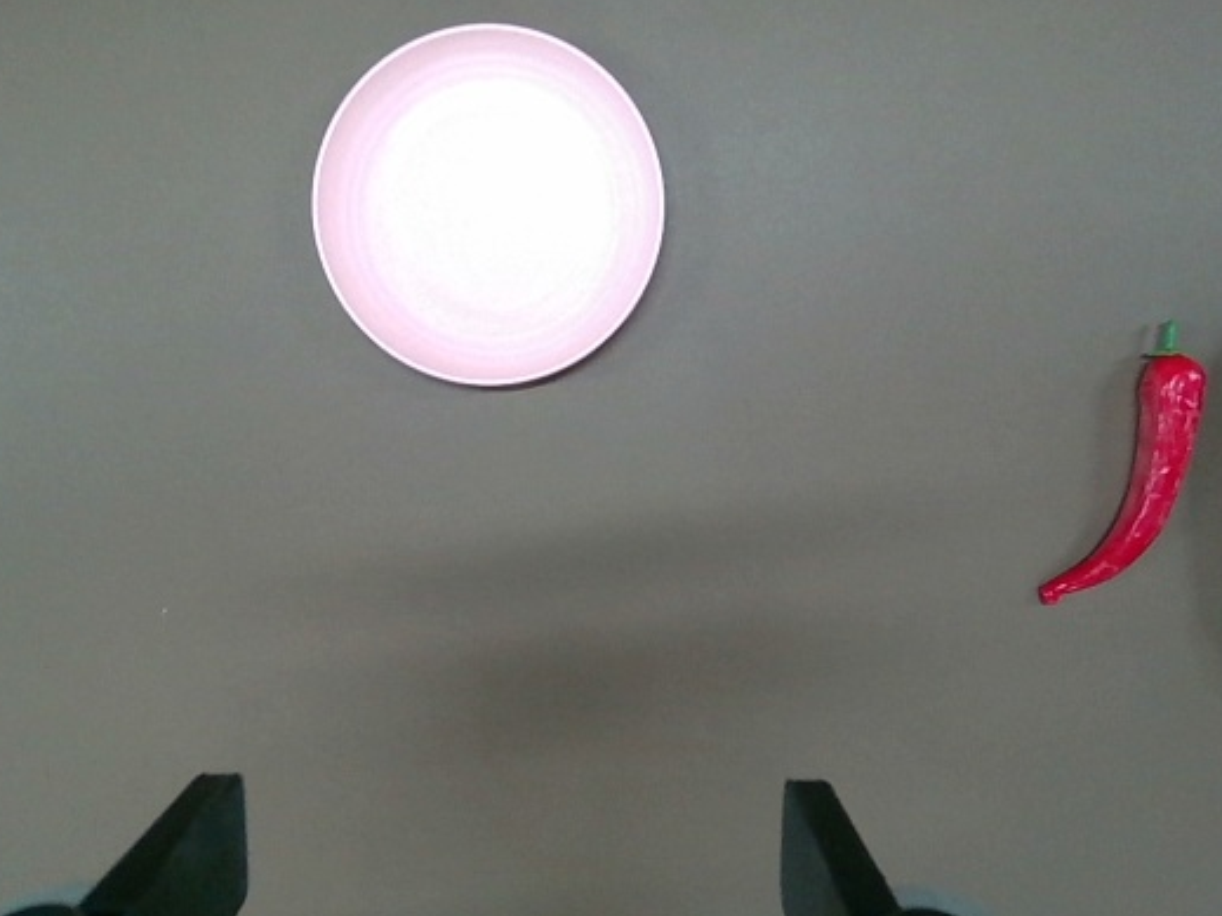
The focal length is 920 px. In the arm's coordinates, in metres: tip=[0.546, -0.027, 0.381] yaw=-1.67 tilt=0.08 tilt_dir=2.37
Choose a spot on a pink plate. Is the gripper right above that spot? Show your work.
Pink plate: pixel (490, 203)
Going straight down, the gripper lands at: (589, 461)
Offset right in the picture ~ -0.055 m
Offset up in the picture ~ 0.150 m
Picture right, in the arm's axes = (cos(yaw), sin(yaw)) = (cos(-1.67), sin(-1.67)) = (-0.099, -0.995)
Picture up, in the arm's axes = (-sin(yaw), cos(yaw)) = (0.995, -0.099)
Move = offset right * picture right + offset up * picture up = -0.055 * (-0.099, -0.995) + 0.150 * (0.995, -0.099) = (0.155, 0.040) m
New position = tip + move = (0.546, -0.027) + (0.155, 0.040) = (0.701, 0.013) m
Length of the move = sqrt(0.155**2 + 0.040**2) = 0.160 m
Lined up (within 0.02 m)? 0.160 >= 0.02, so no
